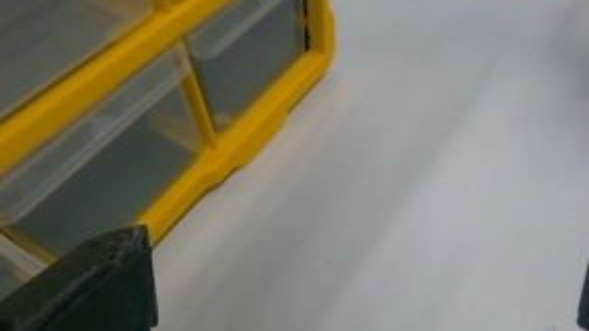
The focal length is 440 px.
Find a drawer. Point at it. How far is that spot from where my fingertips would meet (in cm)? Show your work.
Where the fingertips would meet: at (365, 241), depth ~ 11.4 cm
Drawer: at (77, 191), depth ~ 21.2 cm
Ahead = object depth - fingertip depth = 21.2 - 11.4 = 9.8 cm
Right of the fingertips ~ -13.3 cm
Down from the fingertips ~ -1.8 cm
Total distance = sqrt(ahead**2 + right**2 + down**2) = sqrt(9.8**2 + (-13.3)**2 + (-1.8)**2) = 16.6 cm
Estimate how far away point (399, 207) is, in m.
0.289
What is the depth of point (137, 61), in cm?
20.3
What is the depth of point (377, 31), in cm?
40.2
